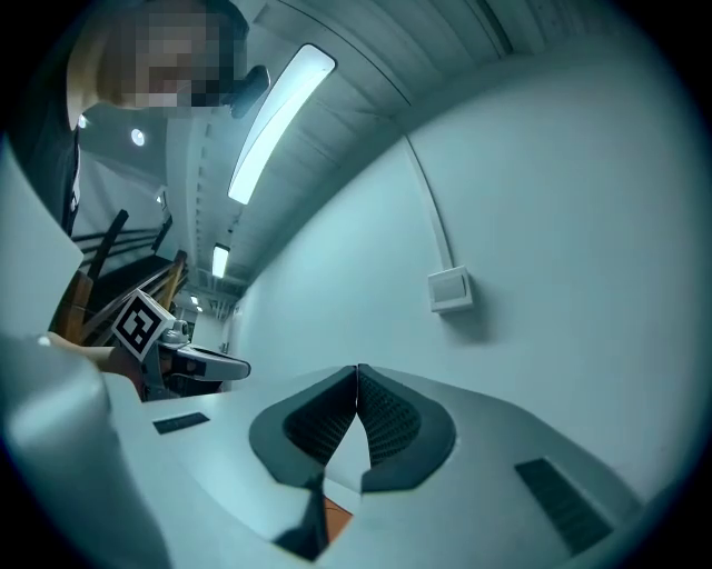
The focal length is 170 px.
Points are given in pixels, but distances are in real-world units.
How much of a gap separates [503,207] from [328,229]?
818mm

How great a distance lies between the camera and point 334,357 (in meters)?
0.576

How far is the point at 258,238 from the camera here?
2.107 m

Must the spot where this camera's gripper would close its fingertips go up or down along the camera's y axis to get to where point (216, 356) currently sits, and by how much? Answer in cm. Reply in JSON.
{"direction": "down", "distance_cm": 5.6}

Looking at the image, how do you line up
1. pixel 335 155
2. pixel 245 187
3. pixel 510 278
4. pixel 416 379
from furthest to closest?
pixel 335 155, pixel 245 187, pixel 416 379, pixel 510 278

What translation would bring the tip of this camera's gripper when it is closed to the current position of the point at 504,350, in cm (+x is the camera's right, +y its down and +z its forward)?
(27.9, 7.0, 13.3)

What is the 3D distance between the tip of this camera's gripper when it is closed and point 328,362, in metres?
0.546

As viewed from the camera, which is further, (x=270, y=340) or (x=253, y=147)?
(x=270, y=340)

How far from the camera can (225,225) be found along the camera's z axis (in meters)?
1.807

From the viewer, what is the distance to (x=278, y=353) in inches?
37.53

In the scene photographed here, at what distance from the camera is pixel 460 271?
12.19 inches

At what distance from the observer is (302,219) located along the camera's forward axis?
143.1 centimetres

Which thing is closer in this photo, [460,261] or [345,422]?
[345,422]

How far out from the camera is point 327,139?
3.303 ft

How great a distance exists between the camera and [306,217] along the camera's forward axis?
1359 mm

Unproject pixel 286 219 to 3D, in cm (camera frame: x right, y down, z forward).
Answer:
(-81.9, -75.0, 180.2)

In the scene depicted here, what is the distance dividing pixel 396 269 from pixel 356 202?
0.492 m

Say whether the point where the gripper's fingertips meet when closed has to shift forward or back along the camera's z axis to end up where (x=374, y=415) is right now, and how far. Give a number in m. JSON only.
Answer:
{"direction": "back", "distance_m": 0.024}

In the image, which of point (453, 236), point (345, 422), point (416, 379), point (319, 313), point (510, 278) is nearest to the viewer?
point (345, 422)

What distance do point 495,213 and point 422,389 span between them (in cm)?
43.7

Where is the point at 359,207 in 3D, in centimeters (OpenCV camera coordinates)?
(1.4, -36.6, 76.0)

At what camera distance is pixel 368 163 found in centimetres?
85.3

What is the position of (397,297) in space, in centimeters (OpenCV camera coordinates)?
(11.4, 3.7, 46.1)

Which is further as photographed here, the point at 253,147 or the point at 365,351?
the point at 253,147

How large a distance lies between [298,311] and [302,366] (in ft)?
0.988

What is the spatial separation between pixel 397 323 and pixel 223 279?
3.846 m

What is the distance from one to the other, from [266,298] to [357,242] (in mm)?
1284
